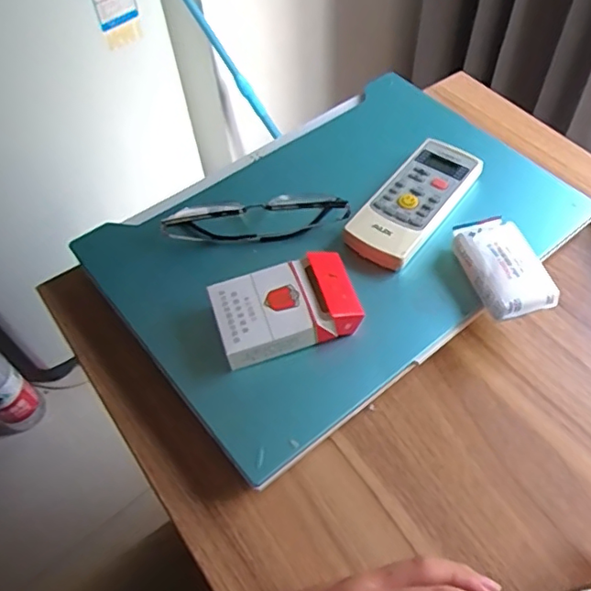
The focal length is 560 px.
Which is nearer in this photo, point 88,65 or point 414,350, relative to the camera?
point 414,350

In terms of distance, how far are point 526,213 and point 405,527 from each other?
0.273 meters

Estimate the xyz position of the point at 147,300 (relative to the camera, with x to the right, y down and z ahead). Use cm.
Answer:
(-11.8, 0.4, 45.3)

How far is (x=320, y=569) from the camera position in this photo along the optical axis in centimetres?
32.6

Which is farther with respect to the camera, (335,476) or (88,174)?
(88,174)

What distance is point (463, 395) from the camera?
38.4 centimetres

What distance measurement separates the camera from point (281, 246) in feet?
1.469

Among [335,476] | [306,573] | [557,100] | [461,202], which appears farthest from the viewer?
[557,100]

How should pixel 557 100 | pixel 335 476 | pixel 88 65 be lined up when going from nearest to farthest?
pixel 335 476
pixel 88 65
pixel 557 100

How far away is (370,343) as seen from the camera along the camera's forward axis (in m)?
0.389

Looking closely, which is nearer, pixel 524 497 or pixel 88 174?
pixel 524 497

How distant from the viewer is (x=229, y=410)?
0.367 metres

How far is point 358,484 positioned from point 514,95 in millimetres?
1229

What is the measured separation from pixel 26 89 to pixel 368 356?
0.883m

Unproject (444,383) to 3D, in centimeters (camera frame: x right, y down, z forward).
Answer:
(10.7, 6.3, 39.0)

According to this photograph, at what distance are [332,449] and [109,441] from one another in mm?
924

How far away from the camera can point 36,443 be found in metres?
1.202

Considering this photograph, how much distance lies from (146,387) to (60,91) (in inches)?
30.99

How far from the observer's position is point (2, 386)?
1.097 m

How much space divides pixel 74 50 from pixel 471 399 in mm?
829

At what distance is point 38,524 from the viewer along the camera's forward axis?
3.651 ft

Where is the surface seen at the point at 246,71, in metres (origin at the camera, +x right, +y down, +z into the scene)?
(-0.102, -0.481, 1.229)

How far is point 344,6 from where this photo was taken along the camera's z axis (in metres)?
1.260
